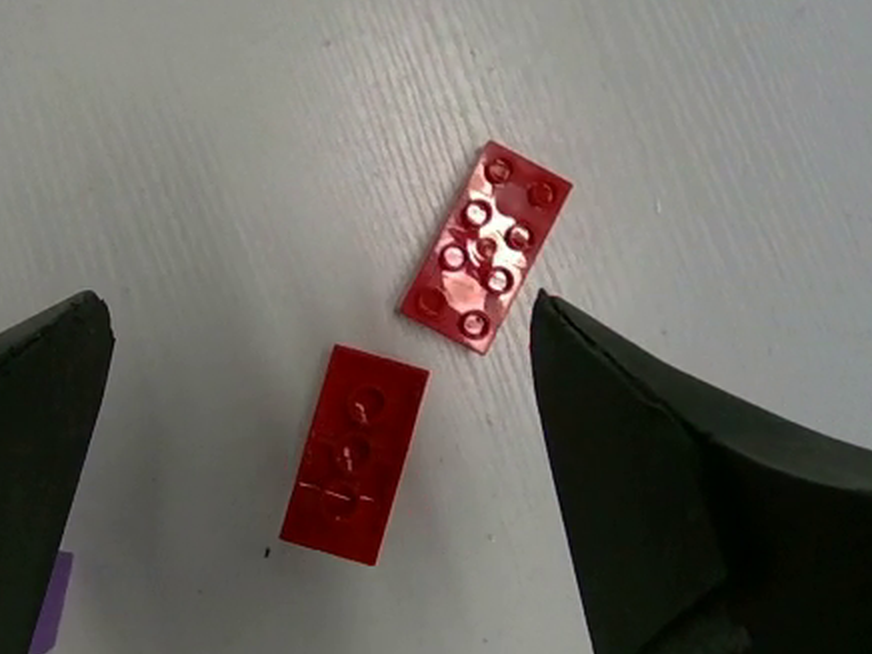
Quick check: is the flat red plate at pixel (487, 247) to the right of the end effector? (Y/N)
Answer: Y
Is the red brick at pixel (355, 453) too far for the gripper's fingertips, given they can travel 5 cm at most? (Y/N)
Answer: Y
Considering only the image's vertical axis, to reach the flat red plate at pixel (487, 247), which way does the red brick at pixel (355, 453) need to move?
Answer: Up
